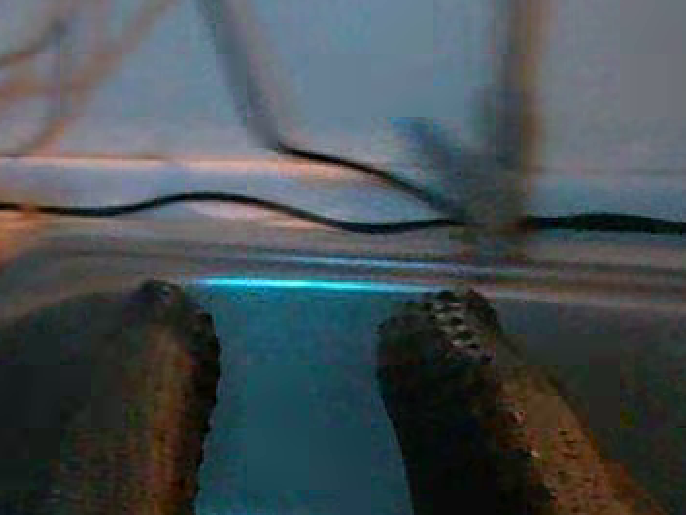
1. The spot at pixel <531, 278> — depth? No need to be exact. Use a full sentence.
The distance from the camera to the spot at pixel <531, 278> is 41 cm.
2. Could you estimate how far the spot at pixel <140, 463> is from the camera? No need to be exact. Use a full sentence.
The distance between the lens and the spot at pixel <140, 463> is 7 cm.
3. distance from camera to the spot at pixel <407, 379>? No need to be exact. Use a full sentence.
The z-distance from the camera to the spot at pixel <407, 379> is 10 cm.
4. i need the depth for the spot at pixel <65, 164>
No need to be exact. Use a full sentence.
The spot at pixel <65, 164> lies at roughly 50 cm from the camera.
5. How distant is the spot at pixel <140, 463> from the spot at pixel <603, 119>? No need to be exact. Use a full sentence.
The real-world distance between the spot at pixel <603, 119> and the spot at pixel <140, 463> is approximately 42 cm.
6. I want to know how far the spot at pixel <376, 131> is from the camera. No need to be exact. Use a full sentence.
The estimated depth of the spot at pixel <376, 131> from the camera is 46 cm.
